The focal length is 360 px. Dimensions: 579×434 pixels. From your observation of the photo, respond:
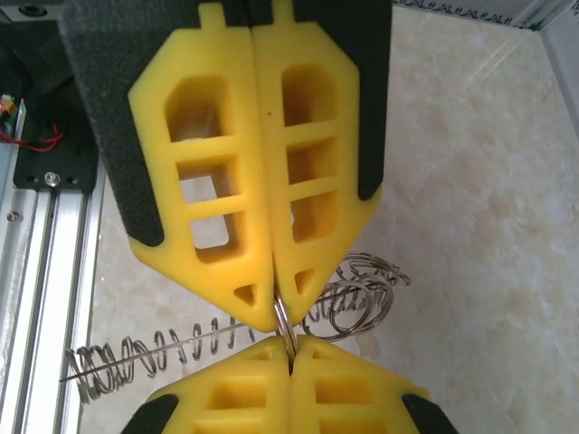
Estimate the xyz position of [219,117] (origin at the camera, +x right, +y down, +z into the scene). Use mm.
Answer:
(-13, -19, 66)

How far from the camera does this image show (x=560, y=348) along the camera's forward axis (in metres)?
0.445

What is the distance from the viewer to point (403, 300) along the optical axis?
16.29 inches

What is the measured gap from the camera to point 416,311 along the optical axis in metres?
0.413

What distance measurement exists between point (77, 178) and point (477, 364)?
0.486m

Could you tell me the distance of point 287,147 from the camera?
66 millimetres

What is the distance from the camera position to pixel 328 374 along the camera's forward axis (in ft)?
0.231

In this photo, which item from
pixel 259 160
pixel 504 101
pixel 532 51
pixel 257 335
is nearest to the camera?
pixel 259 160

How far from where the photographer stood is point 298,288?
0.080 metres

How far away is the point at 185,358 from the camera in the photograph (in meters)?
0.339

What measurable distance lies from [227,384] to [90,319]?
31.8cm

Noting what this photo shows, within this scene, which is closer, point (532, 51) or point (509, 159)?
point (509, 159)

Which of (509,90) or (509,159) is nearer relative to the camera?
(509,159)

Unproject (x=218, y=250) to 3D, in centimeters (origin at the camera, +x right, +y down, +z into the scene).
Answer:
(-1.5, 0.6, 7.5)

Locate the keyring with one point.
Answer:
[282,316]

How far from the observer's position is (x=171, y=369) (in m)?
0.333

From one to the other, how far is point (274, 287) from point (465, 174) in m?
0.497
